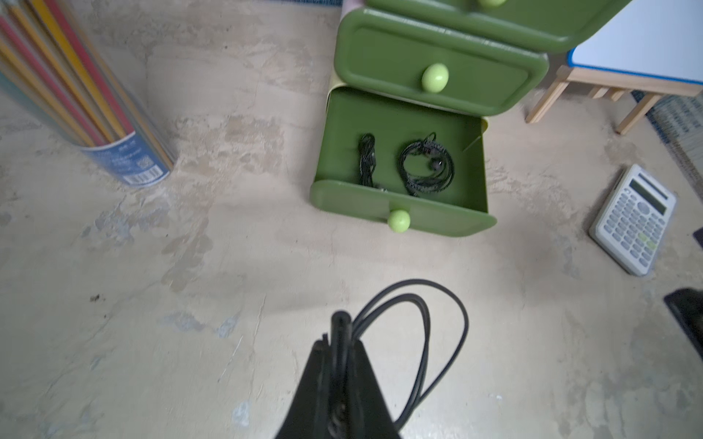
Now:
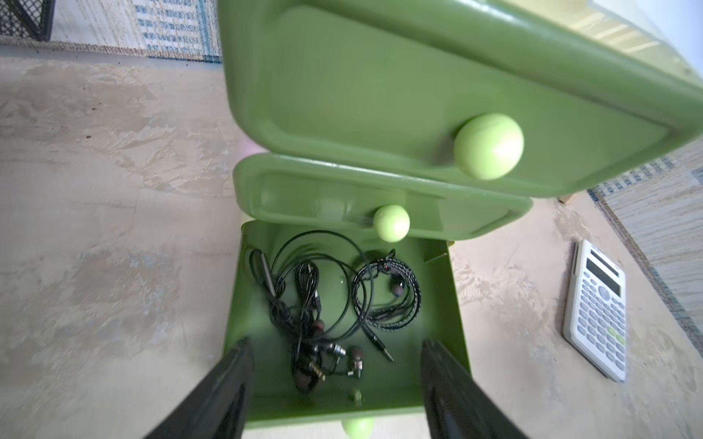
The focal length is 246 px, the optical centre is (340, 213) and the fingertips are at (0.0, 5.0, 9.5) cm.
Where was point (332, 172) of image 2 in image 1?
[402, 25]
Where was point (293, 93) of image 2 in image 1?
out of view
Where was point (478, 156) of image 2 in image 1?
out of view
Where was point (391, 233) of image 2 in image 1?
[432, 84]
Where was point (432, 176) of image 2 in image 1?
[469, 29]
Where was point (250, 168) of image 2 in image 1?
[350, 21]
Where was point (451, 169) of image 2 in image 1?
[479, 16]
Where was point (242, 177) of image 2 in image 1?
[343, 30]
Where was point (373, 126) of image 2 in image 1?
out of view
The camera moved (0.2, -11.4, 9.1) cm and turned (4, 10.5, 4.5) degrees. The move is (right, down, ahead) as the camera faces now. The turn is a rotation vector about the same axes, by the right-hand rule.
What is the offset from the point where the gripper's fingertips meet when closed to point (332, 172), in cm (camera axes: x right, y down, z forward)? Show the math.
In image 1: (402, 25)
Lens distortion: small, but non-square pixels can throw off triangulation
Depth ≈ 11.7 cm
Right of the camera ≈ -0.4 cm
Down from the camera ≈ -1.8 cm
From the fingertips = (right, down, depth) - fingertips = (-0.4, -1.8, 11.7) - (0.0, 5.0, 9.5) = (-0.4, -6.8, 2.2) cm
Between the fingers? no
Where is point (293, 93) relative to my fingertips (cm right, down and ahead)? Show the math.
In image 1: out of view, so can't triangulate
Depth ≈ 8.2 cm
Right of the camera ≈ -1.6 cm
Down from the camera ≈ -3.8 cm
From the fingertips = (right, down, depth) - fingertips = (-1.6, -3.8, 8.2) - (0.0, 5.0, 9.5) = (-1.6, -8.8, -1.3) cm
Between the fingers? no
